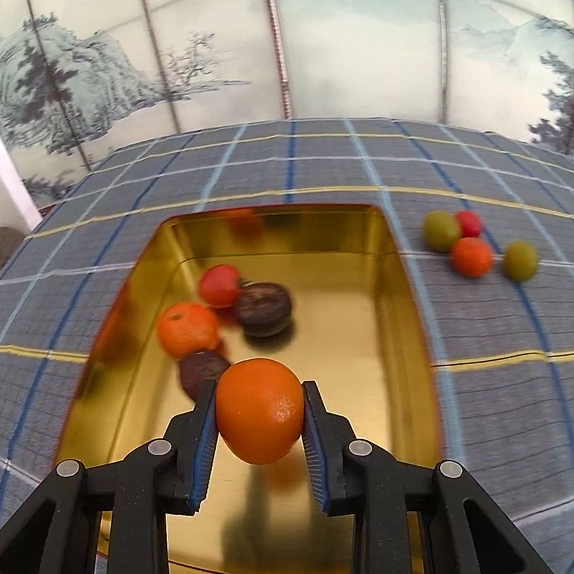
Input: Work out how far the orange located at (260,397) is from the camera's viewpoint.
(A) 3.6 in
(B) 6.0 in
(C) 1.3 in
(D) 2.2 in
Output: A
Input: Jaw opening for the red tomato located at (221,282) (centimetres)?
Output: 3.0 cm.
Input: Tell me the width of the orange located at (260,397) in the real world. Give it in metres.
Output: 0.029 m.
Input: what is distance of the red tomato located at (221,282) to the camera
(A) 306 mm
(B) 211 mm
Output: B
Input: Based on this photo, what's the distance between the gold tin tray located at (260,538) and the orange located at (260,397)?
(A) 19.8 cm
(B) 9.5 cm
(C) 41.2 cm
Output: B
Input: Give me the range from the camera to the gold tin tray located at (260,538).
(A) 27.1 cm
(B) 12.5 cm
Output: B
